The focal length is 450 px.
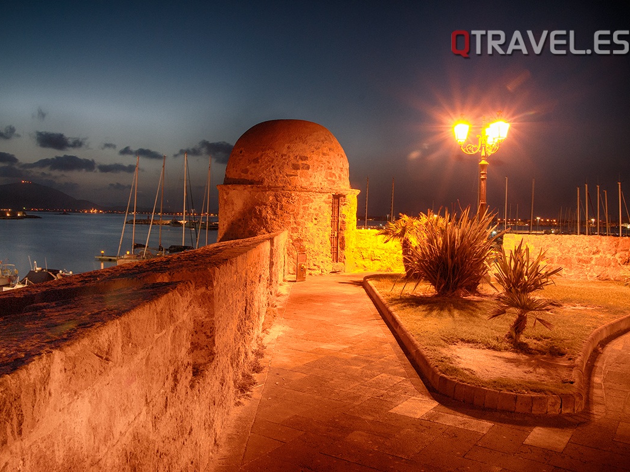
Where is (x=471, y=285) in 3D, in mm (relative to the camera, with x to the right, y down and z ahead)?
(3237, 1021, 9448)

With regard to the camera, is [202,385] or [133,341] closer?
[133,341]

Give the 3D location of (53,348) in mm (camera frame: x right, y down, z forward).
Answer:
(-742, 319, 1248)

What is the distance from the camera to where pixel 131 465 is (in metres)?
1.68

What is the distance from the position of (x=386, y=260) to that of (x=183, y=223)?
31875 millimetres

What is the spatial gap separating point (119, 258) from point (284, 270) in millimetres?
46323

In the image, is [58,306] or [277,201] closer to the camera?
[58,306]

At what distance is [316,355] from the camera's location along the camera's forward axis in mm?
5618

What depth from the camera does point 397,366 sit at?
5325mm

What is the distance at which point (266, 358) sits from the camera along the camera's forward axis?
5.45 meters

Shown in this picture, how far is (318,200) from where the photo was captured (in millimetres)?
14069

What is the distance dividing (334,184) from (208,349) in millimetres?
11964

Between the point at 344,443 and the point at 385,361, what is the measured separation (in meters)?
2.14

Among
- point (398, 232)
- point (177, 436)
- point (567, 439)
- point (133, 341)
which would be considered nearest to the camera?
point (133, 341)

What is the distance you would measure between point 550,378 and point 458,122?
6883 mm

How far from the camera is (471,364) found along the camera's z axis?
199 inches

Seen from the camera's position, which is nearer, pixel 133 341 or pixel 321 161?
pixel 133 341

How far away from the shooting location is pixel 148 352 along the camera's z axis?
1847mm

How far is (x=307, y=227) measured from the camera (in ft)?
45.7

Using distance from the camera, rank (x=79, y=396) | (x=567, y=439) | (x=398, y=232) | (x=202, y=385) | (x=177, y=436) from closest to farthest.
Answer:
(x=79, y=396)
(x=177, y=436)
(x=202, y=385)
(x=567, y=439)
(x=398, y=232)

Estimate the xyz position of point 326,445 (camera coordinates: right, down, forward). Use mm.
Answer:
(85, 1586, 3402)

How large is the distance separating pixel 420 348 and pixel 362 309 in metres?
3.22

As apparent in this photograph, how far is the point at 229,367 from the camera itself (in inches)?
147
